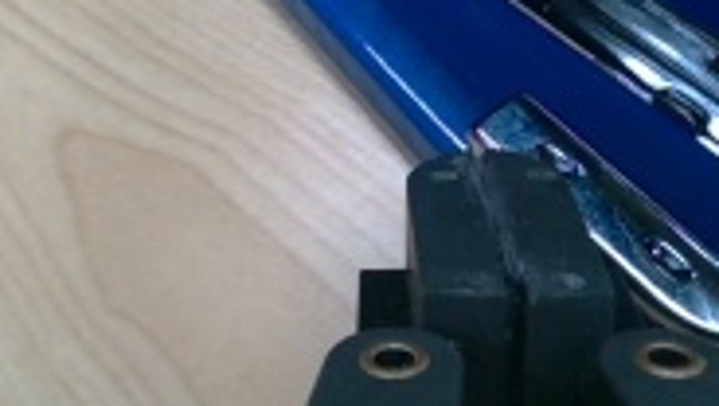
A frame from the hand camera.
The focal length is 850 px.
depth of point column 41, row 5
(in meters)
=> I'd say 0.155 meters.
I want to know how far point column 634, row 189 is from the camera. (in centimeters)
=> Its depth is about 8.9 centimeters.
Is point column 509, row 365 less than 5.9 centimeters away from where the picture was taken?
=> No
